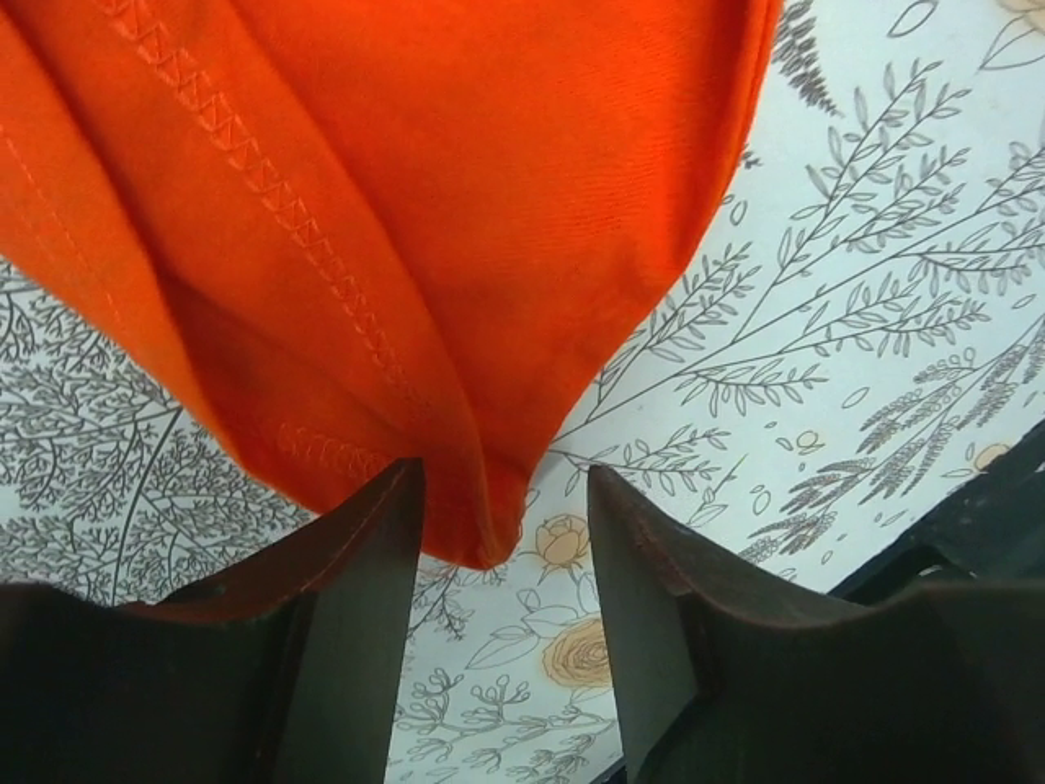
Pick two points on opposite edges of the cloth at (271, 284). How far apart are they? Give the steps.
Actual size: about 12.1 cm
Endpoints: (43, 284), (670, 284)
Apparent size = 670 - 43 = 627 px
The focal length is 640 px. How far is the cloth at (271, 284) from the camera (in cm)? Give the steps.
Depth = focal length * actual size / apparent size = 640 * 12.1 / 627 = 12.4 cm
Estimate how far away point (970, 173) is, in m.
0.14
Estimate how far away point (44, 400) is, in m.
0.13
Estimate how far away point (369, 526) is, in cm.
10.2
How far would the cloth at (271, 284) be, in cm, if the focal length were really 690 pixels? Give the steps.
Depth = focal length * actual size / apparent size = 690 * 12.1 / 627 = 13.3 cm
